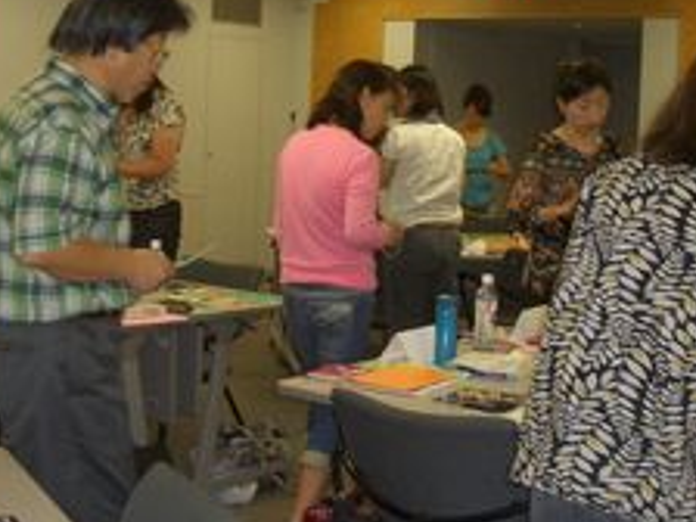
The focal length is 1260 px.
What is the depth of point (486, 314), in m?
3.702
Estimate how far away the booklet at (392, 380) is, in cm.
317.0
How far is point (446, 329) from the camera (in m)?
3.556
